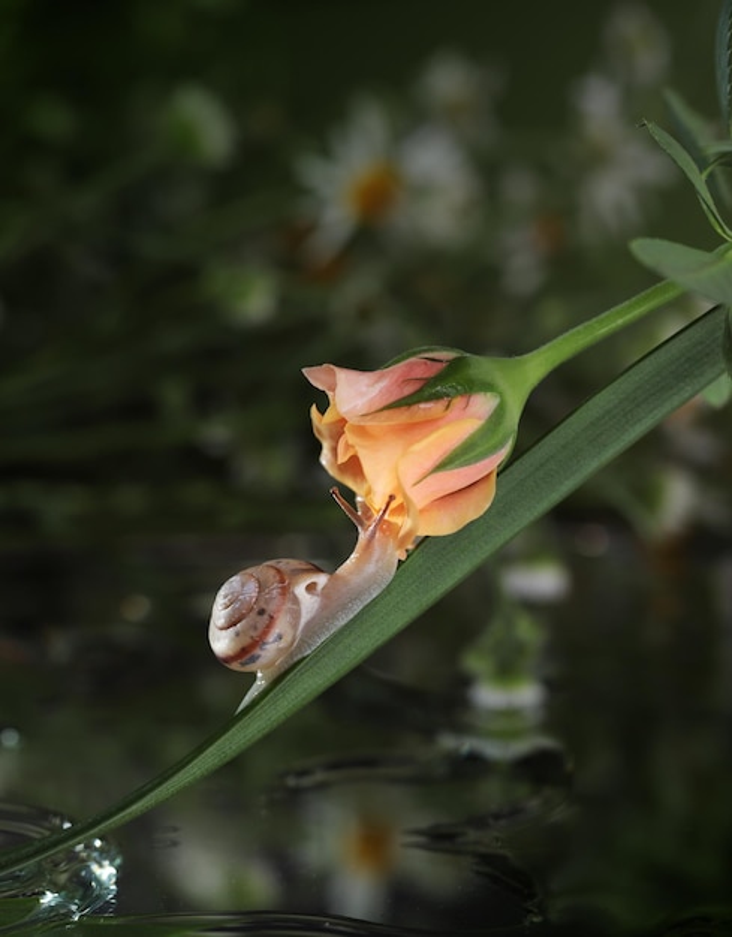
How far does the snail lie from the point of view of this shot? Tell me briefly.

About 0.251 m from the camera.

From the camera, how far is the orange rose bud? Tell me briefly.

Maybe 0.253 m.

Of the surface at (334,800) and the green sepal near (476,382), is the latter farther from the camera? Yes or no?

no

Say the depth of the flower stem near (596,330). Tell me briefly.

0.255 m or so.

